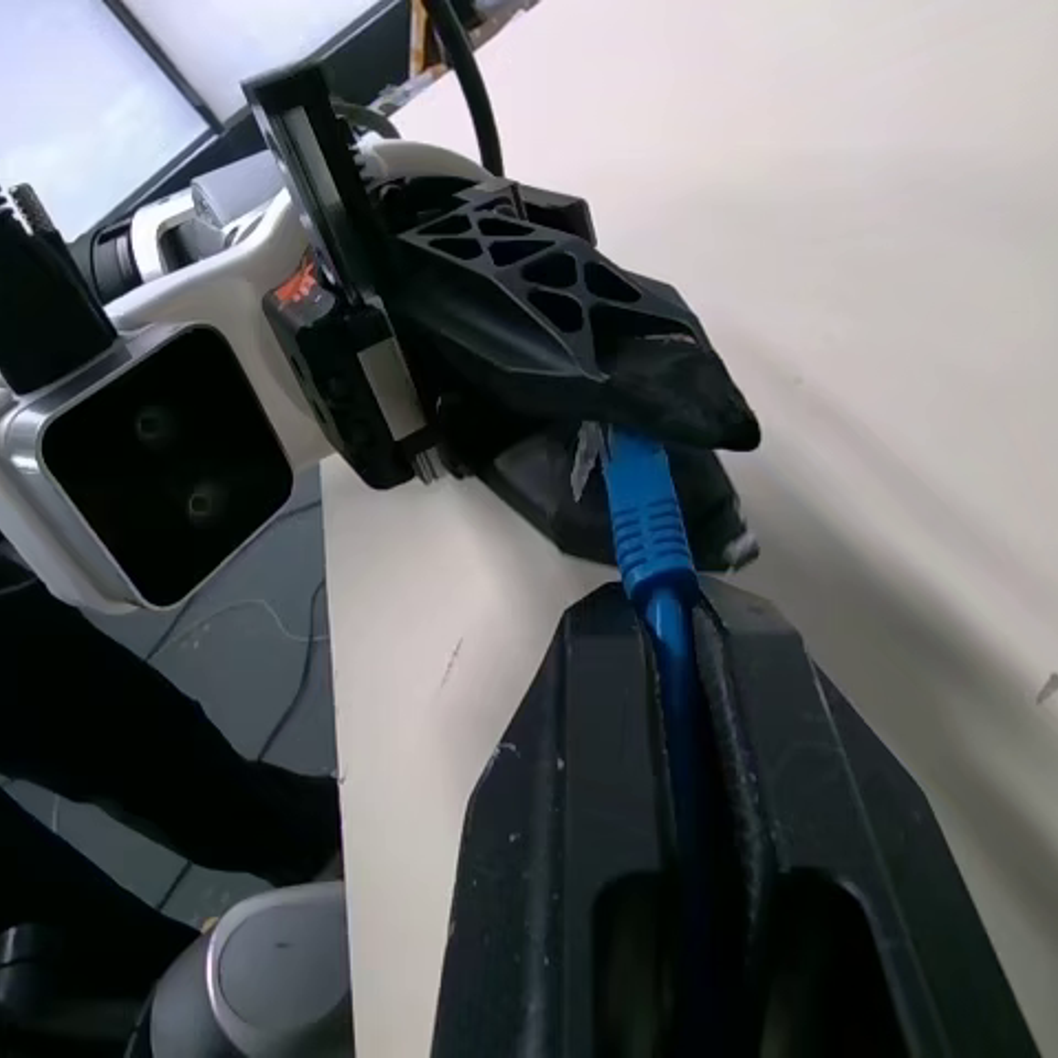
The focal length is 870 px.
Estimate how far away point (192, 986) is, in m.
0.357
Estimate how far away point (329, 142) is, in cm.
13.7
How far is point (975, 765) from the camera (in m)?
0.152
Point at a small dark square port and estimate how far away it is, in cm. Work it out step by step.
Pixel: (173, 463)
Endpoints: (93, 527), (259, 404)
Span in the image = sqrt((259 - 93)^2 + (527 - 404)^2) = 207 px
Physical span: about 3.8 cm
Distance from the camera = focal length * physical span / span in the image = 870 * 3.8 / 207 = 16.0 cm
